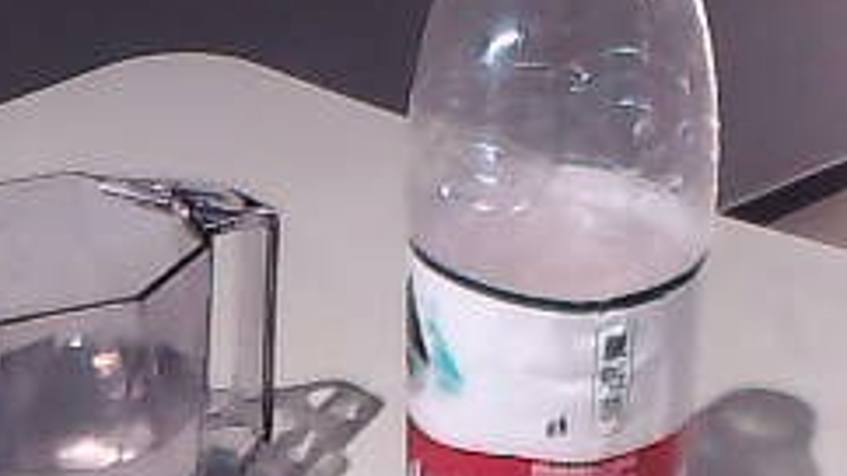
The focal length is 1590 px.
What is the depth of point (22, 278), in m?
0.408
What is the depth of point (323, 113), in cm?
74.6
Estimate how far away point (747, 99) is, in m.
2.378
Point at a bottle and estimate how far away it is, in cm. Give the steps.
Location: (565, 85)
Opposite edges: (414, 258), (701, 258)
Size in pixels = 701 - 414 = 287 px
Physical size ≈ 5.8 cm
Depth = focal length × physical size / size in pixels = 1590 × 5.8 / 287 = 32.1 cm
